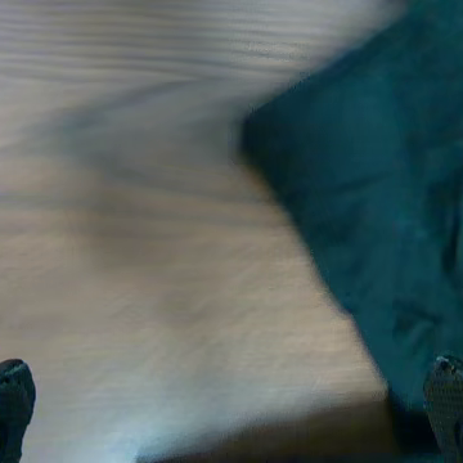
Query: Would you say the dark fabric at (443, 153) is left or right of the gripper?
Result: right
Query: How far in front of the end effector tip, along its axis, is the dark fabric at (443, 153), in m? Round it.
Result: 0.19
